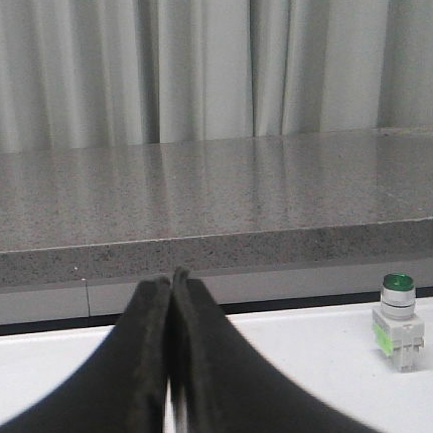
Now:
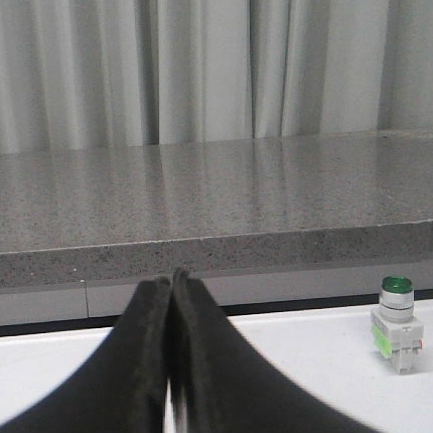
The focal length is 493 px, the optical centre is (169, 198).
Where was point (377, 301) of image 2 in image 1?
[378, 299]
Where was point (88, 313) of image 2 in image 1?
[89, 312]
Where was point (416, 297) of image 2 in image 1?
[417, 295]
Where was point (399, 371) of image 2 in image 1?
[400, 368]
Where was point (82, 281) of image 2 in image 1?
[83, 280]
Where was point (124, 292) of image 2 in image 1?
[125, 291]
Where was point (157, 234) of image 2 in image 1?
[158, 232]
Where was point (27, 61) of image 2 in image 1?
[28, 61]
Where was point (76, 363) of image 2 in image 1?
[77, 361]
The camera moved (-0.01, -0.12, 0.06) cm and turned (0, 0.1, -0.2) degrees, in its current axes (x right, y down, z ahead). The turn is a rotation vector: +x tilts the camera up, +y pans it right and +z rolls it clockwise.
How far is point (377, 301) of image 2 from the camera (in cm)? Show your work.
Match in image 1: (378, 299)
Lens distortion: small
Without the rotation = (378, 299) rotated by (0, -0.1, 0.2) degrees = (377, 300)
Parallax in y = 300 - 301 = -1 px, too small to triangulate
Depth by eye ≈ 55.2 cm
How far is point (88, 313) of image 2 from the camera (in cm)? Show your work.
Match in image 1: (89, 312)
Lens distortion: small
Without the rotation = (89, 312) rotated by (0, -0.1, 0.2) degrees = (88, 312)
Parallax in y = 312 - 313 = -1 px, too small to triangulate
Depth by eye ≈ 54.7 cm
